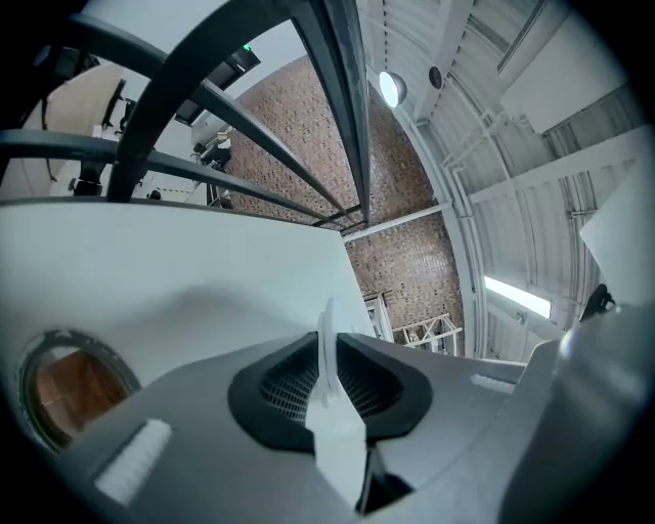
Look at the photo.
Checking: how far is the point at (383, 149) from the point at (419, 189)? Give it in m. Answer in JSON.

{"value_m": 1.04}

What's the spatial distance between the point at (452, 155) and the point at (421, 229)? Give it in m. Answer in JSON.

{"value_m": 1.43}

camera to the point at (363, 254) distance pls
Give it in m. Answer in JSON.

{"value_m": 2.93}

The point at (419, 189) vs the point at (452, 155): is the first one farther from the camera? Answer in JSON.

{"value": true}

Depth reading at the point at (334, 145)? Give it in m. Answer in JSON.

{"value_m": 2.77}

What is the direct line distance between the point at (323, 161) and the point at (334, 145)? Give it in m. Answer in JSON.

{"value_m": 0.39}

